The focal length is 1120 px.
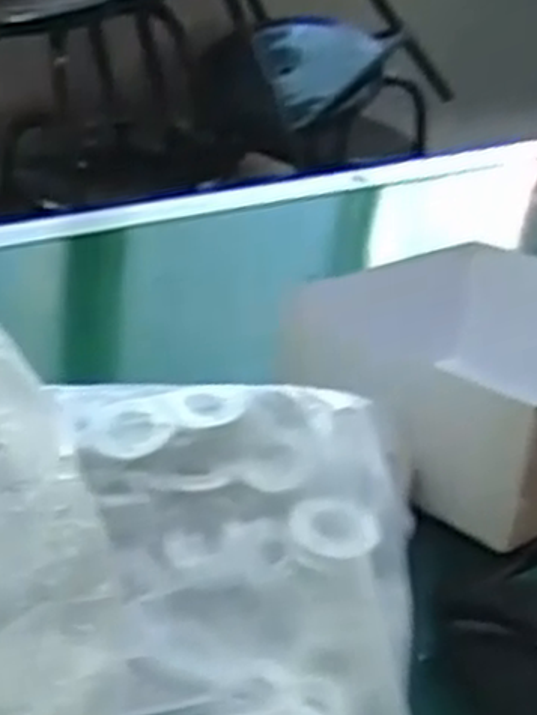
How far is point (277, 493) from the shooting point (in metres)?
0.570

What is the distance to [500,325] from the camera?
857mm

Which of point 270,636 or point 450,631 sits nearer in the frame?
point 270,636

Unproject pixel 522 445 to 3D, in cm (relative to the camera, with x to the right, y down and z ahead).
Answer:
(13.5, 4.8, 61.2)

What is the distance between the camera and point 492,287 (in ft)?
2.801

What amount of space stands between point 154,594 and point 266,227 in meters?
0.694

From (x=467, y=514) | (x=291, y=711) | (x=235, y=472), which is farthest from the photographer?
(x=467, y=514)

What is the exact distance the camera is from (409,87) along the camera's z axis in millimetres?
2178

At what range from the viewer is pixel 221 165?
2.086 meters

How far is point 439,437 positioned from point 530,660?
0.147 m

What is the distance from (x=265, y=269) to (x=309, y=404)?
1.964ft

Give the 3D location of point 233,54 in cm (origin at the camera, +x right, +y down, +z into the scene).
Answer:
(-6.1, -48.8, 191.7)

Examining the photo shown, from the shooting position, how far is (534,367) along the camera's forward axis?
2.798 feet

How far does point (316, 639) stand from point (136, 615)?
90mm

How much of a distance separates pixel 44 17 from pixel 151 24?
0.302 m

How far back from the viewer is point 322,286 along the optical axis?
0.938 m

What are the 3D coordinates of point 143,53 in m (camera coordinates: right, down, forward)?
(-0.226, -0.534, 2.066)

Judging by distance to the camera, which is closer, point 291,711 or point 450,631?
point 291,711

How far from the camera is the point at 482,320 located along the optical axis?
34.00 inches

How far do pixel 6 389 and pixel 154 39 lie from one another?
5.449 feet

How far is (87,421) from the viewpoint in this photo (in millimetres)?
584

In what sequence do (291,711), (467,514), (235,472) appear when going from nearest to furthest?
(291,711) → (235,472) → (467,514)

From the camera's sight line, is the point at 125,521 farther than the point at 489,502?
No
